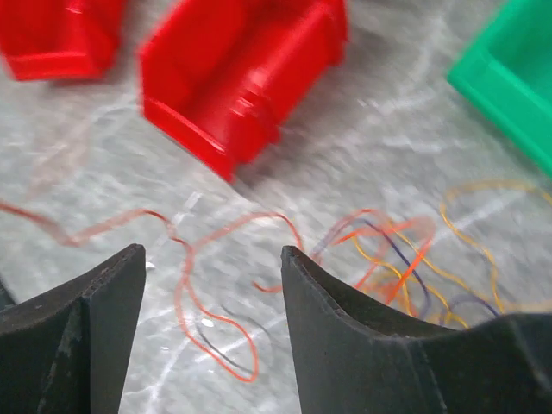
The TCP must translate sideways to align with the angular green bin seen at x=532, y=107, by 7.8 in to the right.
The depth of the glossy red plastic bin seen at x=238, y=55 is 14.6 in.
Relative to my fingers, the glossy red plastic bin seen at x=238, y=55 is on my right.
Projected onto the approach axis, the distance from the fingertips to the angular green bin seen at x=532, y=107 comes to 4.5 in.
